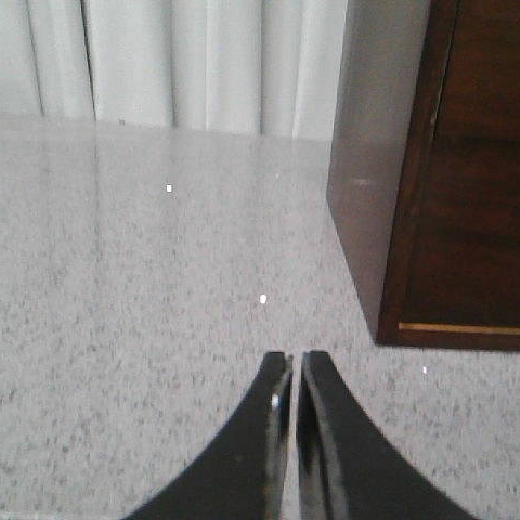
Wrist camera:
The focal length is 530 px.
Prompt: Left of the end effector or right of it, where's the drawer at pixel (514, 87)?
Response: right

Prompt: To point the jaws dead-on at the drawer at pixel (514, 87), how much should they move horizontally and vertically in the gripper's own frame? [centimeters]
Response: 9.9 right / 5.1 up

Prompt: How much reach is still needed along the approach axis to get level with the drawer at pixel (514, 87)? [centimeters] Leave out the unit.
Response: 15.3

